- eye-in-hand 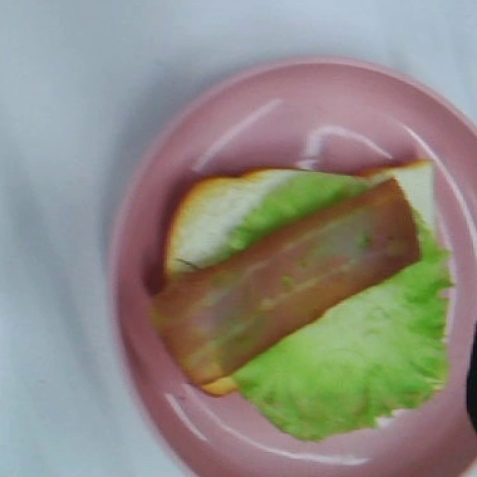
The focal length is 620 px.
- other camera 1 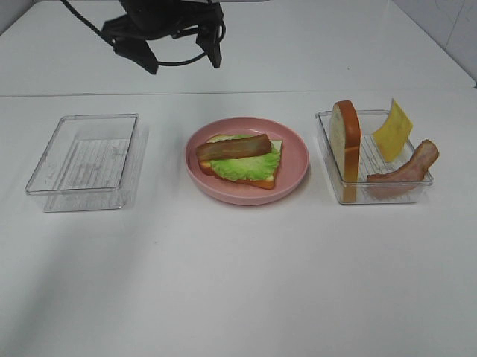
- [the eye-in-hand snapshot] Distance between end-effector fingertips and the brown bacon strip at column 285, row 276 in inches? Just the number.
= 5.5
